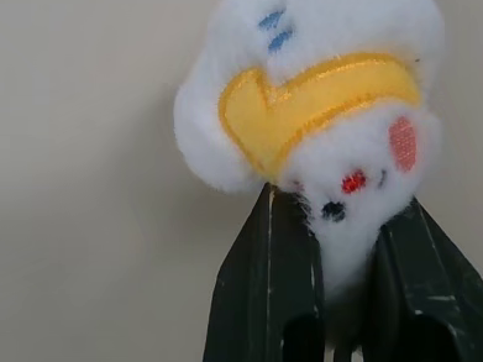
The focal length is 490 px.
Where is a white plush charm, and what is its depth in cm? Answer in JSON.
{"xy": [311, 99], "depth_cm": 7.4}
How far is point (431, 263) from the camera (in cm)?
6.6
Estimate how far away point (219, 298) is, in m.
0.07
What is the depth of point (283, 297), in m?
0.06
